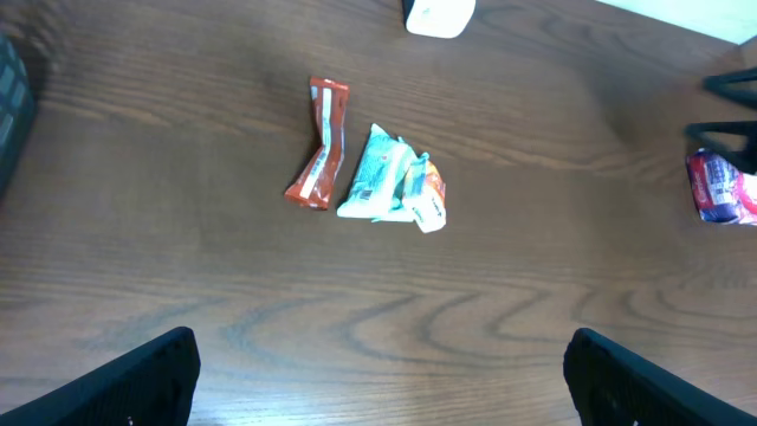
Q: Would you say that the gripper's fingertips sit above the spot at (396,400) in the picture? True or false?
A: True
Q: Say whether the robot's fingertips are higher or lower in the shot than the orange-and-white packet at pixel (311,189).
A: Lower
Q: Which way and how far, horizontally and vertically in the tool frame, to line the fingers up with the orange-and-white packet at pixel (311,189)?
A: Left 8 centimetres, down 9 centimetres
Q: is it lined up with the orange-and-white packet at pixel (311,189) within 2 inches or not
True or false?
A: False
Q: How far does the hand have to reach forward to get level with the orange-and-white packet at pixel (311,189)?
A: Approximately 32 centimetres
